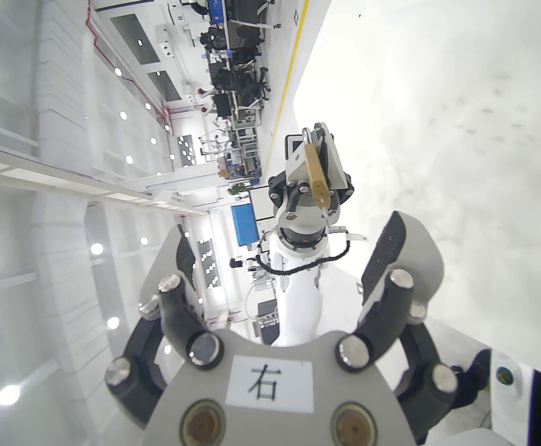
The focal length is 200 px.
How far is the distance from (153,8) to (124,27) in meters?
0.856

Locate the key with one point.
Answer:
[325,213]

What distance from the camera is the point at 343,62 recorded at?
1.224 ft

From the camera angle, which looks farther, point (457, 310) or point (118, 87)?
point (118, 87)

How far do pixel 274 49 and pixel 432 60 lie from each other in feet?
12.482

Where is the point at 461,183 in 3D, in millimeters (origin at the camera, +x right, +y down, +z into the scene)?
(209, -37, 227)

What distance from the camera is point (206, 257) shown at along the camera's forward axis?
6.241m

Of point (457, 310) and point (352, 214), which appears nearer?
point (457, 310)

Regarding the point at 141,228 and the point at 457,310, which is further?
the point at 141,228

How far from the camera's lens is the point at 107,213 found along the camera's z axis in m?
3.526

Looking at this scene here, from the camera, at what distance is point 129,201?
13.514ft

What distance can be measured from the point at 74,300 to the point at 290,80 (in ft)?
14.090

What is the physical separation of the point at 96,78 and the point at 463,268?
561.4 cm

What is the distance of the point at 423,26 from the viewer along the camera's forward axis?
21.4 centimetres

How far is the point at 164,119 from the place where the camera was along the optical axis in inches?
242.36

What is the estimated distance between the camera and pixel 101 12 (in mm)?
3620

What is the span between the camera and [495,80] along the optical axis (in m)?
0.167

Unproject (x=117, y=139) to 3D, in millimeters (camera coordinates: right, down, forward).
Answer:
(-3300, -1570, 3929)
